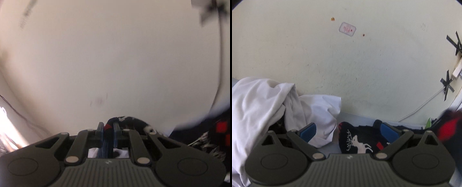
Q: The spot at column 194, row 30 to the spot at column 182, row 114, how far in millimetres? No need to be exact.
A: roughly 265 millimetres
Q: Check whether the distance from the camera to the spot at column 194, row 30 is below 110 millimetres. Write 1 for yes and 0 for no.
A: 0
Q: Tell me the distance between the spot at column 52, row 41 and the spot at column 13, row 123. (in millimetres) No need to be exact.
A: roughly 612 millimetres
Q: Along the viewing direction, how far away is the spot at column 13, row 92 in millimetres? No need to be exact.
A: roughly 587 millimetres
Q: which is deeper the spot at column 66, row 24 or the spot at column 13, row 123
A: the spot at column 13, row 123
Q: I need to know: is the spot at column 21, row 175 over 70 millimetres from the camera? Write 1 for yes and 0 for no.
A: 0
